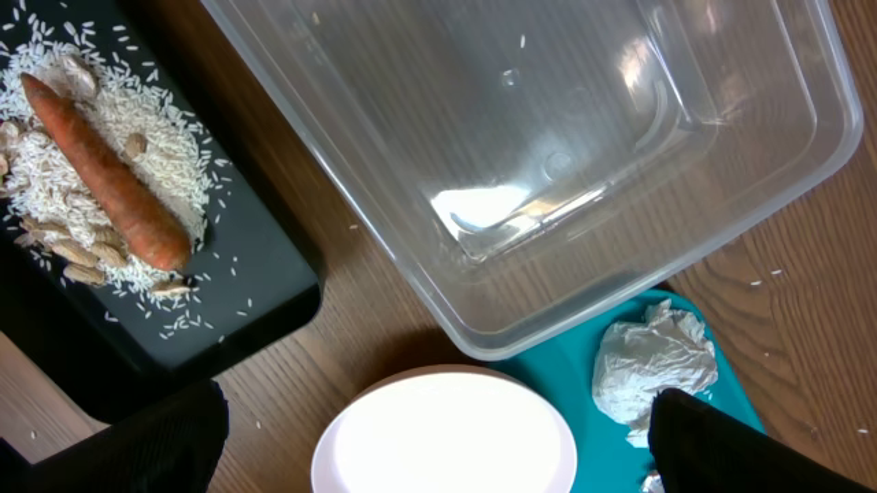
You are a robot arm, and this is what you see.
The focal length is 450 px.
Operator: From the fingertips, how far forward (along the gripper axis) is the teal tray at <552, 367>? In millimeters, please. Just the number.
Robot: 180
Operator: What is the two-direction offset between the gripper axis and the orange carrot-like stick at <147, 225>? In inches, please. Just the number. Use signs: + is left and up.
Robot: [6.8, -1.2]
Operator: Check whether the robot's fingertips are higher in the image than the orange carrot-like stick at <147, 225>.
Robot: no
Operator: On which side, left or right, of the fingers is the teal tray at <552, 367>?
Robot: right
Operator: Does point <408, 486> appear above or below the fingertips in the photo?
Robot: below
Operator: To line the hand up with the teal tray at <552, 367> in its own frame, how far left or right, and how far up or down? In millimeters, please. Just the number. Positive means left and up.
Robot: [-82, -147]
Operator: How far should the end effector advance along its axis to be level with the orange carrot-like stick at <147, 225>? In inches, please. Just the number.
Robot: 6.7
